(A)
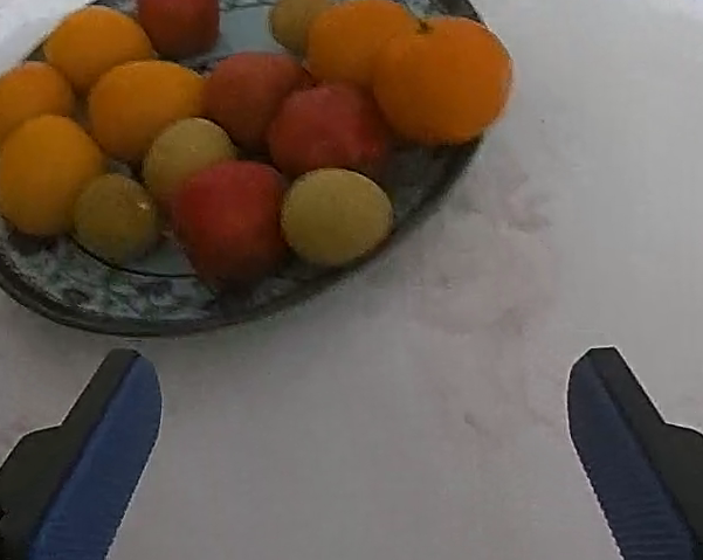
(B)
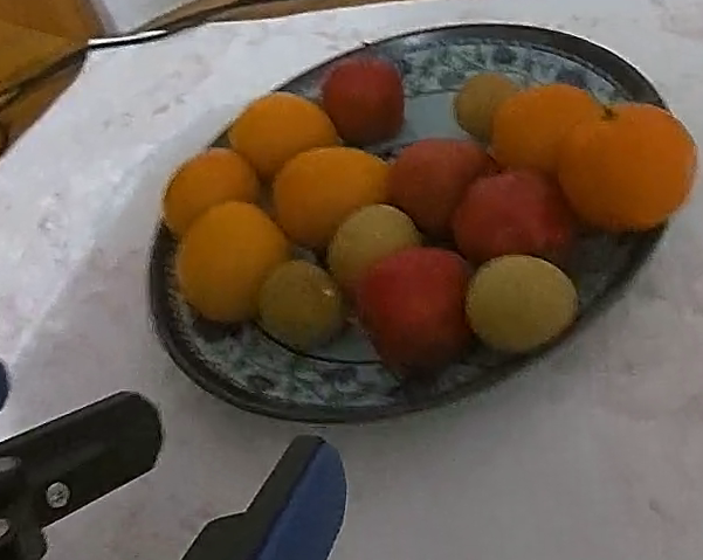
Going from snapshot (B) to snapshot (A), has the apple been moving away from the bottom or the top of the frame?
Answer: The bottom.
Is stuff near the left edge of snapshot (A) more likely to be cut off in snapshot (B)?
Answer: No.
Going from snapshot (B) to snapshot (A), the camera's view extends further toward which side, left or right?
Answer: Right.
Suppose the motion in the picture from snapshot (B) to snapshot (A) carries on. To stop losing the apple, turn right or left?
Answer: Left.
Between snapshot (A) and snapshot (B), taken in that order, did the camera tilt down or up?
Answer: Up.
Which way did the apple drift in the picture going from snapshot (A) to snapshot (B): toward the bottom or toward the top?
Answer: Toward the bottom.
